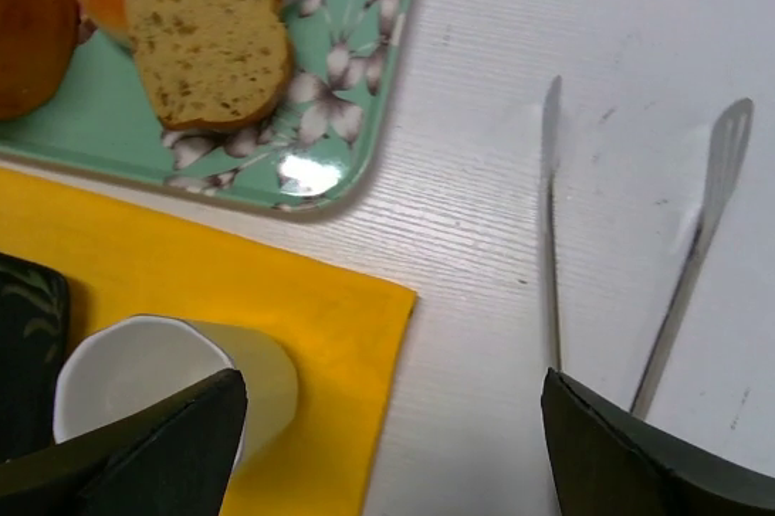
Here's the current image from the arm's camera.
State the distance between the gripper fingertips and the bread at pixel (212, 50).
roughly 24.5 cm
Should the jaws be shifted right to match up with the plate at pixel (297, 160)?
nope
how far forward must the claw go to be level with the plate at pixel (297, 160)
roughly 20.6 cm
